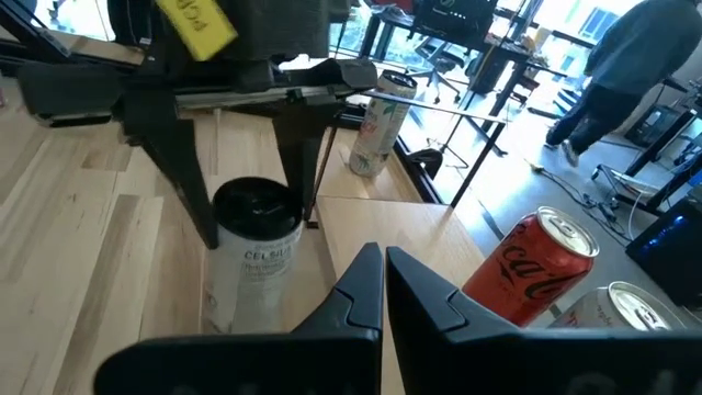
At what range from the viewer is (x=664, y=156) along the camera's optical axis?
11.378ft

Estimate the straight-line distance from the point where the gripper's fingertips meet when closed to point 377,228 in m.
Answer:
0.304

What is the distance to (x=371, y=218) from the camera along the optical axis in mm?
421

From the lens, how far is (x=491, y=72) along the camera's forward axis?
3.493m

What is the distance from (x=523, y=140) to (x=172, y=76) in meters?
3.906

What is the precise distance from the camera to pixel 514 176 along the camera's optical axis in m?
2.891

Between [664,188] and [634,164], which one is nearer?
[664,188]

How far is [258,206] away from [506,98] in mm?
3545

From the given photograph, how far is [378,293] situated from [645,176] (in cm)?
424.7

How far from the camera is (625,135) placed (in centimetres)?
484.5

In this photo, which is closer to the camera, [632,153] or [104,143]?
[104,143]

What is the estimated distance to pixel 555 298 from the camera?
294 mm

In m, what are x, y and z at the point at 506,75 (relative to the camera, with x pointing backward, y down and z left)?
(-3.591, -1.251, -1.506)

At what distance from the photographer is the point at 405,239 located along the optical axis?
413mm

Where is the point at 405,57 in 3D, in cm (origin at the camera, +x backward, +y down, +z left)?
(-353.3, -140.1, -47.4)

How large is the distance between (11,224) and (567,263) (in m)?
0.480

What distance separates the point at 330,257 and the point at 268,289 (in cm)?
13.4

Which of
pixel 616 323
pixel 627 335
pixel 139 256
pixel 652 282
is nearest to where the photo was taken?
pixel 627 335

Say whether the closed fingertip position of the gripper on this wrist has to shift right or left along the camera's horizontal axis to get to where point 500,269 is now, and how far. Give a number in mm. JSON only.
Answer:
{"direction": "right", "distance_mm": 113}

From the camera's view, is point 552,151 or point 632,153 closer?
point 552,151

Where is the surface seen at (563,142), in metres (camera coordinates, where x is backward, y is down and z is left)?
(-3.542, -0.565, -2.059)

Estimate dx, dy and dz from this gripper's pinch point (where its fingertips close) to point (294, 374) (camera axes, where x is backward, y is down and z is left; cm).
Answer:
(7.4, -0.1, 1.7)

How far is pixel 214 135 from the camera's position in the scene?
1.719ft

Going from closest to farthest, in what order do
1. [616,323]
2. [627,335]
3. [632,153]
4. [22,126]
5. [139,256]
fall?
[627,335] < [616,323] < [139,256] < [22,126] < [632,153]

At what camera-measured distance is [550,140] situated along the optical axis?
3644 mm

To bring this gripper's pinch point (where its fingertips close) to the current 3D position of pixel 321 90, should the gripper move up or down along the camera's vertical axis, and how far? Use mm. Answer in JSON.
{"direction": "up", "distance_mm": 84}

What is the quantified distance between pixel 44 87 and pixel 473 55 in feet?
12.528
